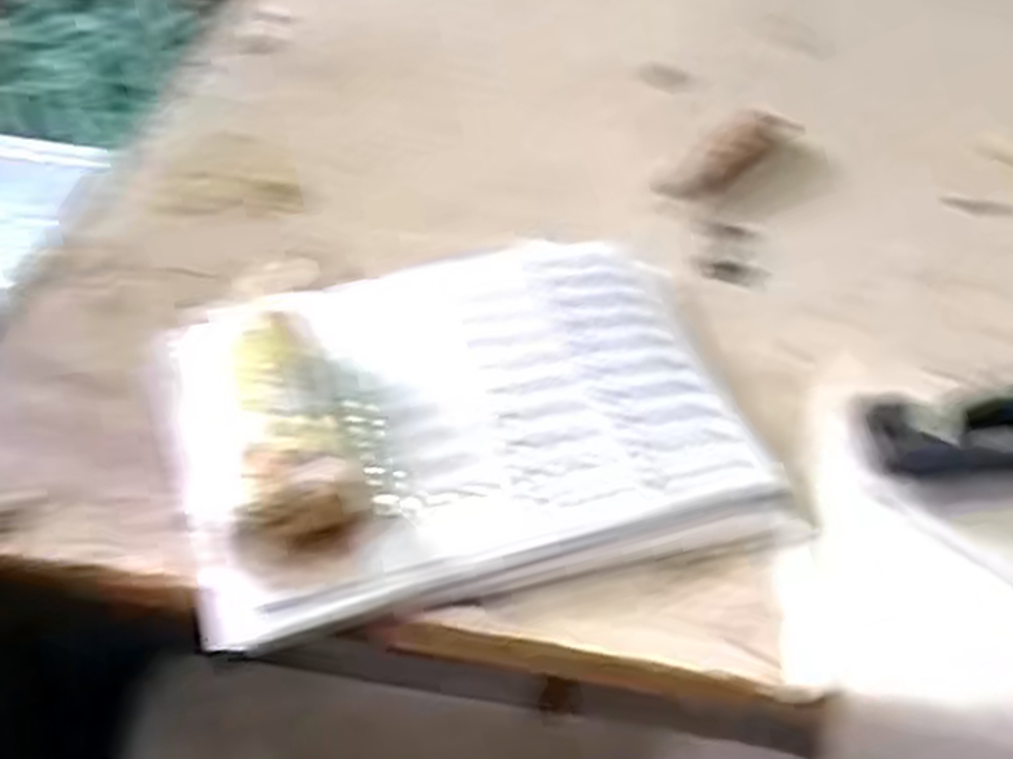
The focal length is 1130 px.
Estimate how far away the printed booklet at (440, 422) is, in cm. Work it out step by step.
Edge pixels: (198, 611), (782, 473)
Actual size ~ 29.3 cm
Apparent size = sqrt((782 - 198)**2 + (611 - 473)**2) = 600 px
Depth = focal length * actual size / apparent size = 1130 * 29.3 / 600 = 55.2 cm
